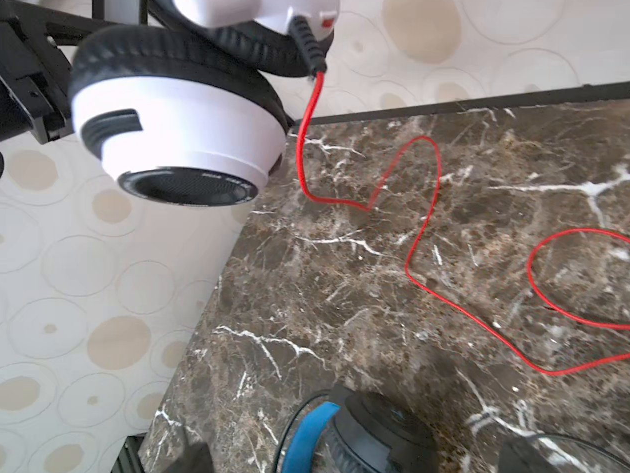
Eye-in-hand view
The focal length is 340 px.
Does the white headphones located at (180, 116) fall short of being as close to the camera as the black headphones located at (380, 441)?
no
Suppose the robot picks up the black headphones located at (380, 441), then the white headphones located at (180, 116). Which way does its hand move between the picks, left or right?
left
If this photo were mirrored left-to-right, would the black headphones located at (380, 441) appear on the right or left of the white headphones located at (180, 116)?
left
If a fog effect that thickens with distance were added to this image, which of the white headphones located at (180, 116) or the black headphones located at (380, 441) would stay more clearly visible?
the white headphones
